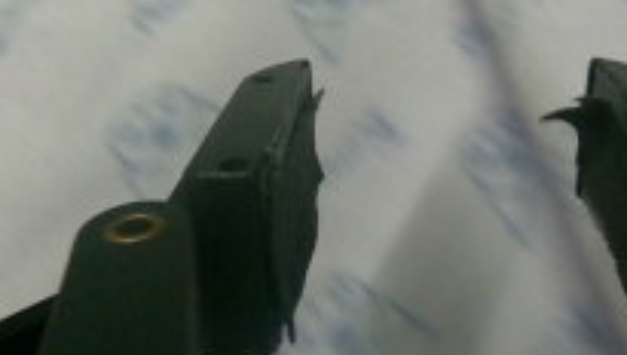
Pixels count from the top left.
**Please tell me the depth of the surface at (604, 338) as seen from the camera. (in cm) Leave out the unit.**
13.0

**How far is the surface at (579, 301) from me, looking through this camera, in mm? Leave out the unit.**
133

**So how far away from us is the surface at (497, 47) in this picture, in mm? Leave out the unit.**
157

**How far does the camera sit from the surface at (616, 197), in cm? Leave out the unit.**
9.7

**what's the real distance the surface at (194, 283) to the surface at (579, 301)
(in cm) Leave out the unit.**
9.4

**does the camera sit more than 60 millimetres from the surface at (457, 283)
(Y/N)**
Y

